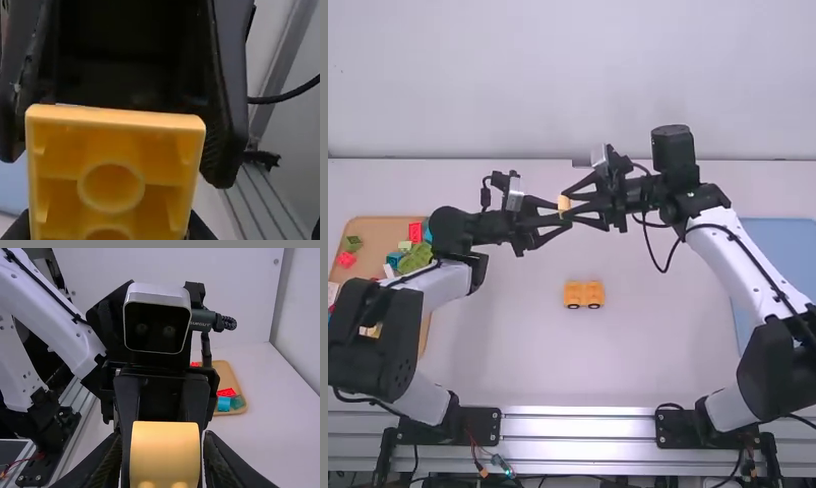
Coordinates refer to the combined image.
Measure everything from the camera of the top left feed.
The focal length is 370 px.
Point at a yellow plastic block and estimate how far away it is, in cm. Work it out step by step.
Pixel: (112, 210)
Edge pixels: (30, 203), (189, 211)
Span in the image = sqrt((189 - 30)^2 + (211 - 203)^2) = 159 px
True span: about 3.2 cm
Distance from the camera = focal length * true span / span in the image = 370 * 3.2 / 159 = 7.4 cm
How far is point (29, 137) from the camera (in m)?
0.068
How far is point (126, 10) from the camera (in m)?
0.137
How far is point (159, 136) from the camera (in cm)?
6.9
